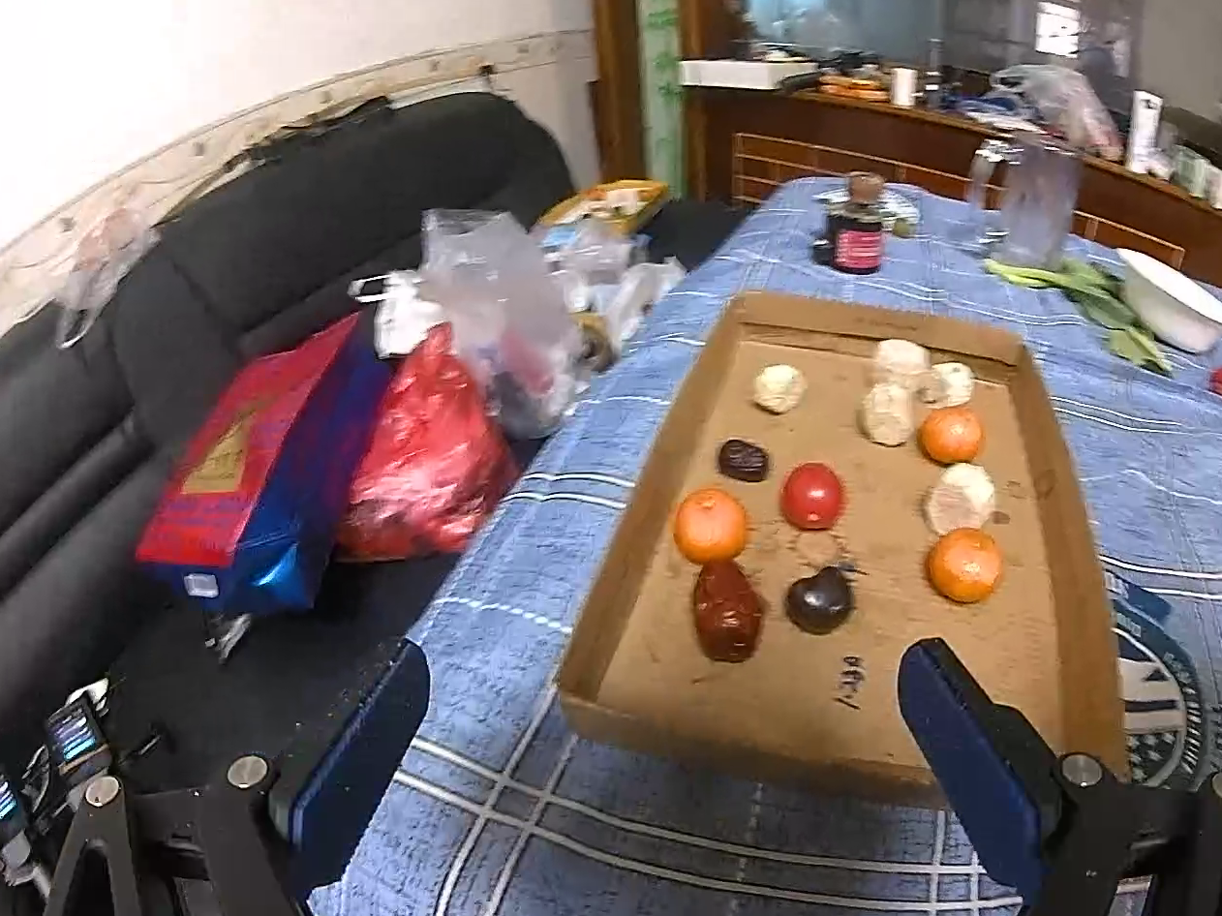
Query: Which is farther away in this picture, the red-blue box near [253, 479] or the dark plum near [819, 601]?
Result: red-blue box
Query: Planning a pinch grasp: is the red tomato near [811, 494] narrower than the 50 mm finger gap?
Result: yes
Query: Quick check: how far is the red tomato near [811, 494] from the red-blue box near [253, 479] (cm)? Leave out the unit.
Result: 53.2
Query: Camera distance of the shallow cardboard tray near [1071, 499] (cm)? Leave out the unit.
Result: 24.6
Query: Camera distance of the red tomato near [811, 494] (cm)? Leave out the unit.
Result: 26.0
